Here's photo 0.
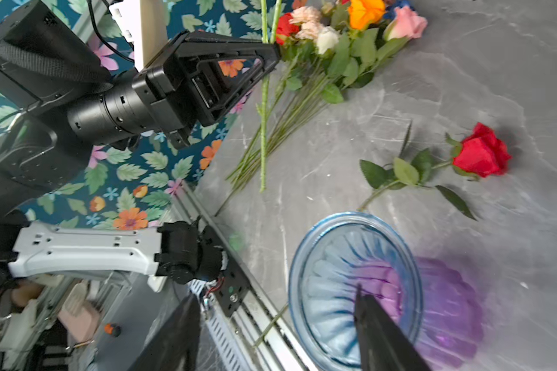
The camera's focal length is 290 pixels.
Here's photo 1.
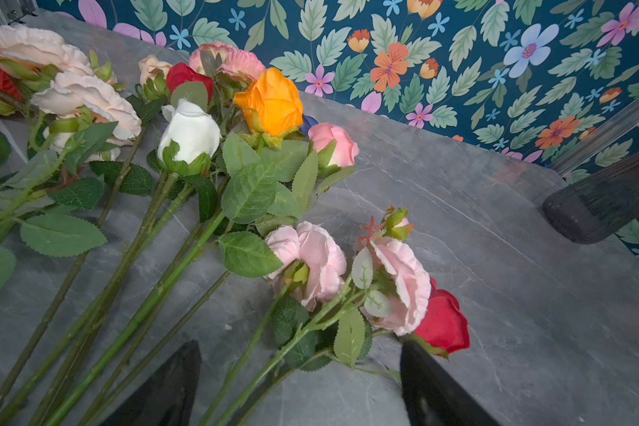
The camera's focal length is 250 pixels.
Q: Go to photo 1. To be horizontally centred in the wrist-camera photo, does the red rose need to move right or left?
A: left
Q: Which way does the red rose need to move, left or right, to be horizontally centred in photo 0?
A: left
